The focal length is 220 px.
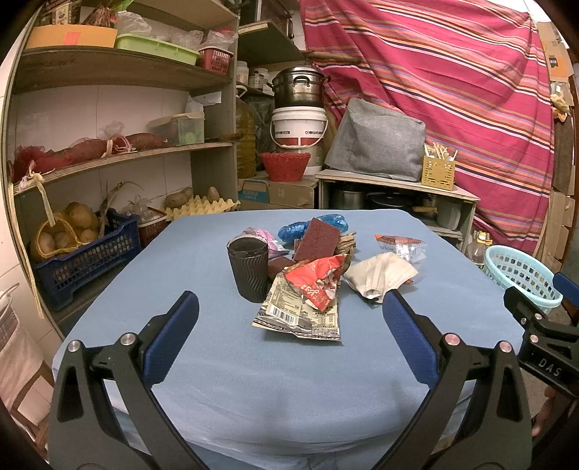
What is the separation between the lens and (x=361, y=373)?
18.8cm

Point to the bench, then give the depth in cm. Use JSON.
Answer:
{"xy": [290, 391], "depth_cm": 17.4}

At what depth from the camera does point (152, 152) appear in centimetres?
51.9

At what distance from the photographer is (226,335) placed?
0.24m

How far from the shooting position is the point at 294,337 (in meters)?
0.24

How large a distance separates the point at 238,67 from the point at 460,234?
1480 millimetres

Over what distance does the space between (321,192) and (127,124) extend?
87.9cm

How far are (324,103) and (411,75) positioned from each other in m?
0.57

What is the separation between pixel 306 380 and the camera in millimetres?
186

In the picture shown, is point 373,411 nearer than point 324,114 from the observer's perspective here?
Yes

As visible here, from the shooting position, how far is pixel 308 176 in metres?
1.10

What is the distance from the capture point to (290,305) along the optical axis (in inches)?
10.76

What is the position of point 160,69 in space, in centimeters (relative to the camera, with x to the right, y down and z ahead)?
(-43.3, -53.8, 50.9)

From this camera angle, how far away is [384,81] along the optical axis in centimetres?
100.9

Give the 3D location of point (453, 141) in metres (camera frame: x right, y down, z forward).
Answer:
(0.946, -0.510, 0.948)

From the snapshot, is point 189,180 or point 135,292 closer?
point 135,292

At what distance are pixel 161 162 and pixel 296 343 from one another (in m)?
0.93

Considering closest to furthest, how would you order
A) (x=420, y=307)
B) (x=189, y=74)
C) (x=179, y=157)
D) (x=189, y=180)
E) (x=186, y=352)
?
(x=186, y=352) < (x=420, y=307) < (x=189, y=74) < (x=179, y=157) < (x=189, y=180)
